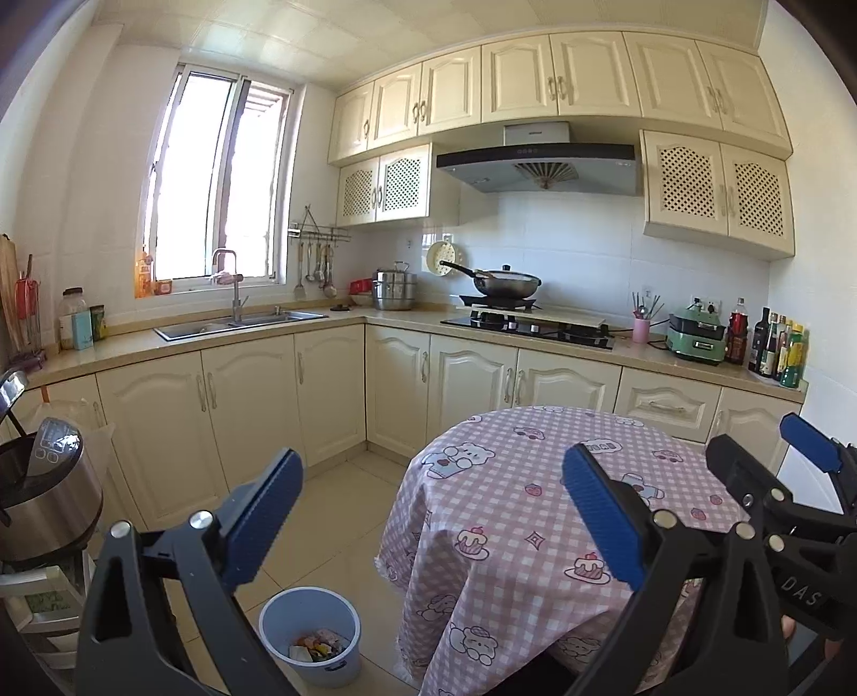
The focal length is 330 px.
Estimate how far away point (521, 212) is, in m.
1.66
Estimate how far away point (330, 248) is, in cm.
204.1
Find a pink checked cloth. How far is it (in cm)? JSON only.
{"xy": [489, 549], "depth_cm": 32.9}
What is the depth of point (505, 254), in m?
1.76
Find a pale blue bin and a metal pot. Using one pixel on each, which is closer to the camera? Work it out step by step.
Pale blue bin: pixel (295, 612), depth ≈ 62.0 cm
Metal pot: pixel (394, 286), depth ≈ 191.6 cm
Depths: 62.0 < 191.6
Answer: pale blue bin
